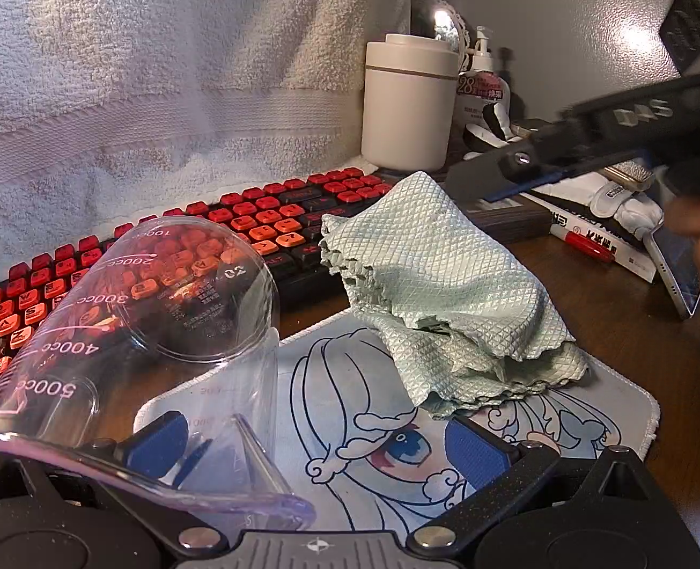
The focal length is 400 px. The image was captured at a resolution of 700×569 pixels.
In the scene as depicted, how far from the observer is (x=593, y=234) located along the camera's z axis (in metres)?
0.31

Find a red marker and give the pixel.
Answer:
(589, 245)

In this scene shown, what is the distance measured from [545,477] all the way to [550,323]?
109 millimetres

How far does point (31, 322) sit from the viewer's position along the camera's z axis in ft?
0.49

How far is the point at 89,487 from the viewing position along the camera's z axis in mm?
61

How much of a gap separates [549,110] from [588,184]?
0.16 meters

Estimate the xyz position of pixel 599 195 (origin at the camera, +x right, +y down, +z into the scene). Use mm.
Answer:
(219, -81, 295)

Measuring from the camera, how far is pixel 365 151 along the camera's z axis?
1.216 ft

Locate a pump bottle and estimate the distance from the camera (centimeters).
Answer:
(482,87), 37.4 centimeters

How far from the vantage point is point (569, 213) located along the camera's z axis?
31.8cm

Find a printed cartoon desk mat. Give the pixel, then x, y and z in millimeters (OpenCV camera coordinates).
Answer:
(616, 414), at (133, 60, 158)

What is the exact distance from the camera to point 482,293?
16.9 centimetres

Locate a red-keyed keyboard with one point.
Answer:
[192, 253]

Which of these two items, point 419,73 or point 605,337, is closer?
point 605,337

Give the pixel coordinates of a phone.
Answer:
(678,269)

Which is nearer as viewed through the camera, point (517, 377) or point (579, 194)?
point (517, 377)

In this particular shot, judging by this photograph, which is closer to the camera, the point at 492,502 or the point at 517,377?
the point at 492,502

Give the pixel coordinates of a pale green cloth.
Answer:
[450, 296]

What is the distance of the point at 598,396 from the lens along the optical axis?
16.8 centimetres

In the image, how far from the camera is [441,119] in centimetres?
34.3

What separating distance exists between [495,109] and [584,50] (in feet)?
0.51

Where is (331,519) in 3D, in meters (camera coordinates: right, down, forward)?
(-0.005, 0.074, 0.112)

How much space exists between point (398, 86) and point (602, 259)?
23.1 cm
